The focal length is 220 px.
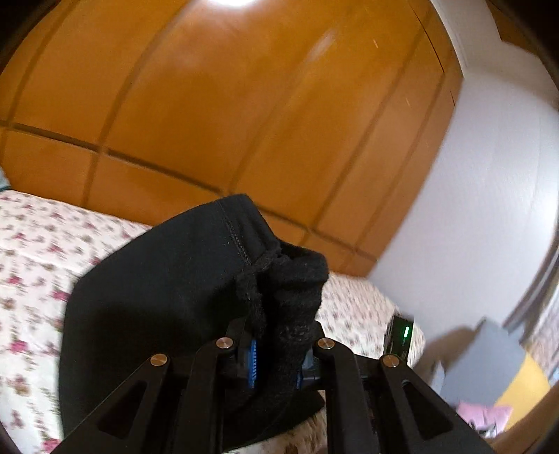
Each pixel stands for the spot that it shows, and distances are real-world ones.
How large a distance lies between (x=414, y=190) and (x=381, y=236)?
0.363 metres

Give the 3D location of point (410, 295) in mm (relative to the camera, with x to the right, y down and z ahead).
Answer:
(812, 316, 1071)

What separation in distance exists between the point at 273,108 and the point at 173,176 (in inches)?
13.06

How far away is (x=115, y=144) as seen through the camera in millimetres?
376

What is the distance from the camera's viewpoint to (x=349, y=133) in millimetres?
671

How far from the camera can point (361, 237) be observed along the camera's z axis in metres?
1.036

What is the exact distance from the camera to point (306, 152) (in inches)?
25.33

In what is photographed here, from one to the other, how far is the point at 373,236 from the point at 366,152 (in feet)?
1.641

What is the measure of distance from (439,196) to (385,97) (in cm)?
73.7

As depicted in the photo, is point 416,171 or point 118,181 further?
point 416,171

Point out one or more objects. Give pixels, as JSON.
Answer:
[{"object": "floral bed", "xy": [31, 280]}, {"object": "black pants", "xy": [167, 301]}, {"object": "green light", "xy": [406, 331]}, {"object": "white wall", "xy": [489, 210]}]

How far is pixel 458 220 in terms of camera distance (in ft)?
2.970

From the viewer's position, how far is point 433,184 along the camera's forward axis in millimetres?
1045

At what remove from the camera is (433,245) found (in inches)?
40.10

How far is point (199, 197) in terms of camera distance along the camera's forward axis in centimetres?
56.9

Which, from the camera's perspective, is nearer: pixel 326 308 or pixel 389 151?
pixel 326 308

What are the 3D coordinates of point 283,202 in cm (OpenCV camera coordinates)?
(2.9, -13.3, 71.3)

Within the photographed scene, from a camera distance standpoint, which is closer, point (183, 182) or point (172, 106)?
point (172, 106)
